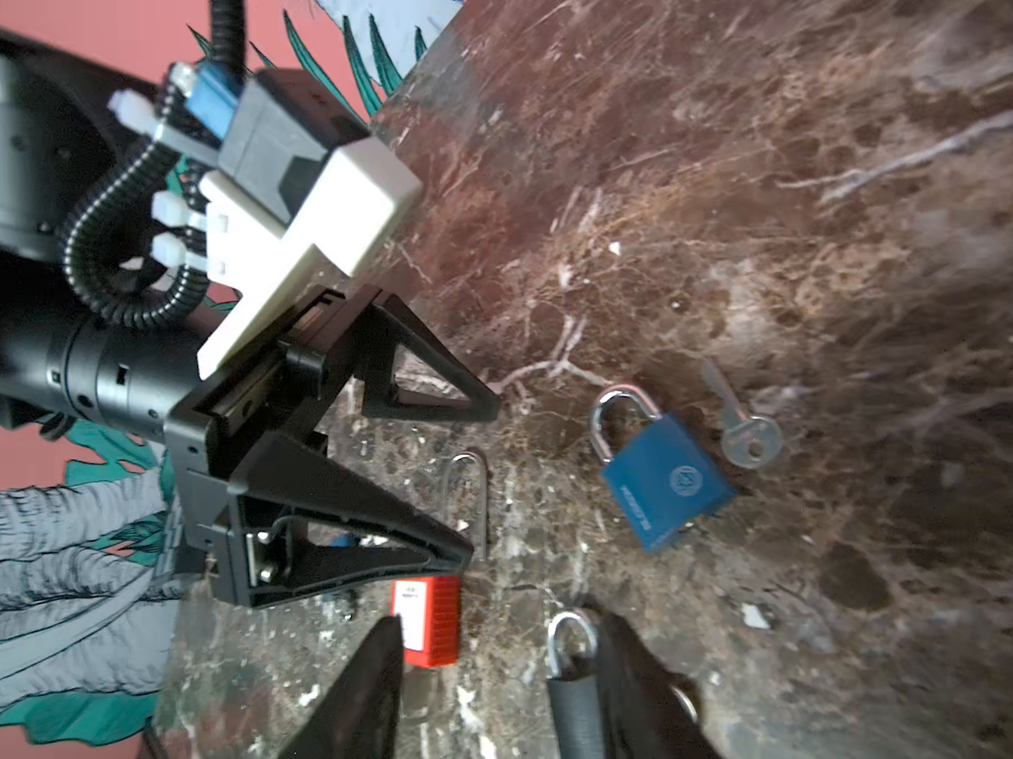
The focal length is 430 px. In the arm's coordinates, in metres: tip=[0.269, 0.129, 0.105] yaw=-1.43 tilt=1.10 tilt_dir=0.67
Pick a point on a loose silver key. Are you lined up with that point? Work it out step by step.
Loose silver key: at (741, 427)
Where the gripper would land if it went straight down: (673, 617)
Gap right in the image: about 0.038 m
Gap up in the image: about 0.059 m
Image right, in the arm's axes = (cos(yaw), sin(yaw)) = (cos(-1.43), sin(-1.43)) = (0.140, -0.990)
Image up, in the arm's axes = (-sin(yaw), cos(yaw)) = (0.990, 0.140)
Move = gap right * image right + gap up * image up = 0.038 * (0.140, -0.990) + 0.059 * (0.990, 0.140) = (0.064, -0.029) m
Target = tip + move = (0.269, 0.129) + (0.064, -0.029) = (0.333, 0.100) m
Distance to move = sqrt(0.064^2 + (-0.029)^2) = 0.070 m
Lined up (within 0.02 m)? 0.070 >= 0.02, so no
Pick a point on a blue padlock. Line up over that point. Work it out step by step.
Blue padlock: at (662, 486)
Where the gripper would land if it went straight down: (673, 617)
Gap right in the image: about 0.011 m, ignoring height (the point only appears left of the landing spot because of the viewpoint)
Gap up in the image: about 0.042 m
Image right, in the arm's axes = (cos(yaw), sin(yaw)) = (cos(-1.43), sin(-1.43)) = (0.140, -0.990)
Image up, in the arm's axes = (-sin(yaw), cos(yaw)) = (0.990, 0.140)
Move = gap right * image right + gap up * image up = 0.011 * (0.140, -0.990) + 0.042 * (0.990, 0.140) = (0.043, -0.005) m
Target = tip + move = (0.269, 0.129) + (0.043, -0.005) = (0.312, 0.124) m
Distance to move = sqrt(0.043^2 + (-0.005)^2) = 0.043 m
Lined up before the move (within 0.02 m)? 0.043 >= 0.02, so no
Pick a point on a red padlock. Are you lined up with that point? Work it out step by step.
Red padlock: at (429, 617)
Where the gripper would land if it went straight down: (673, 617)
Gap right in the image: about -0.119 m
Gap up in the image: about -0.002 m
Image right, in the arm's axes = (cos(yaw), sin(yaw)) = (cos(-1.43), sin(-1.43)) = (0.140, -0.990)
Image up, in the arm's axes = (-sin(yaw), cos(yaw)) = (0.990, 0.140)
Move = gap right * image right + gap up * image up = -0.119 * (0.140, -0.990) + (-0.002) * (0.990, 0.140) = (-0.019, 0.118) m
Target = tip + move = (0.269, 0.129) + (-0.019, 0.118) = (0.250, 0.247) m
Distance to move = sqrt((-0.019)^2 + 0.118^2) = 0.120 m
Lined up (within 0.02 m)? 0.120 >= 0.02, so no
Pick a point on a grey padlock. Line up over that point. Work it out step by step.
Grey padlock: at (570, 696)
Where the gripper would land if it went straight down: (673, 617)
Gap right in the image: about -0.040 m
Gap up in the image: about -0.026 m
Image right, in the arm's axes = (cos(yaw), sin(yaw)) = (cos(-1.43), sin(-1.43)) = (0.140, -0.990)
Image up, in the arm's axes = (-sin(yaw), cos(yaw)) = (0.990, 0.140)
Move = gap right * image right + gap up * image up = -0.040 * (0.140, -0.990) + (-0.026) * (0.990, 0.140) = (-0.031, 0.036) m
Target = tip + move = (0.269, 0.129) + (-0.031, 0.036) = (0.238, 0.165) m
Distance to move = sqrt((-0.031)^2 + 0.036^2) = 0.048 m
Lined up before the move (within 0.02 m)? 0.048 >= 0.02, so no
